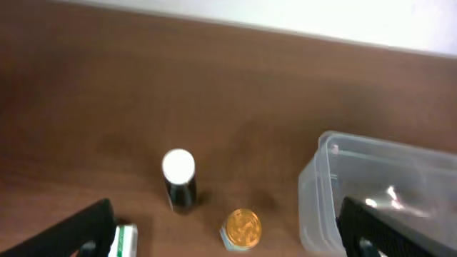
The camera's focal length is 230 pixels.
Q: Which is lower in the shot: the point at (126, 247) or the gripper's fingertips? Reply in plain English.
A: In the shot, the point at (126, 247) appears lower than the gripper's fingertips.
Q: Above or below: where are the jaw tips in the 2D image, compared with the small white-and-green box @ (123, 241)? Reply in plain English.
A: The jaw tips appear above the small white-and-green box @ (123, 241) in the 2D image.
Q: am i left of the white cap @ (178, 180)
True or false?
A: False
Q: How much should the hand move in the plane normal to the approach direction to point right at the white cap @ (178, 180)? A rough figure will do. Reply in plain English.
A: The in-plane displacement from the gripper axis to the white cap @ (178, 180) amounts to 5 cm to the left and 7 cm down.
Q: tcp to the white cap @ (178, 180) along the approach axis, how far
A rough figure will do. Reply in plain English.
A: Looks like 10 cm.
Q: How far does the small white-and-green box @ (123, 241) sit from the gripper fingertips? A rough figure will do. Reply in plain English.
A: I'd put it at 21 cm.
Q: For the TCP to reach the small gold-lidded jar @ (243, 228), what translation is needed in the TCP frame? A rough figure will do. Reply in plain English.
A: It needs 2 cm to the right, 13 cm down and 11 cm forward.
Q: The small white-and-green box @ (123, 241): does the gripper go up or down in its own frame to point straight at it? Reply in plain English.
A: For pointing at the small white-and-green box @ (123, 241), the required vertical shift in the gripper frame is down.
